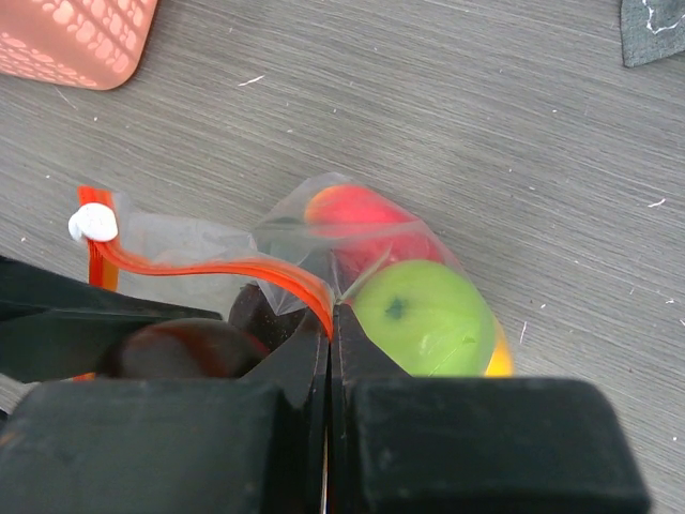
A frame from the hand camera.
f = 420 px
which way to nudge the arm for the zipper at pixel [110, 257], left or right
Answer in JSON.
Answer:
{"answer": "left"}
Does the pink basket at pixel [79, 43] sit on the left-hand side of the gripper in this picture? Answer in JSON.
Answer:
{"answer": true}
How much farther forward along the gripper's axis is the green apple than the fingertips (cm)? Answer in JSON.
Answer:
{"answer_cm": 3.4}
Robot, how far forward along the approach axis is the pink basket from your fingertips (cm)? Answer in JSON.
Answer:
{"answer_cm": 25.4}
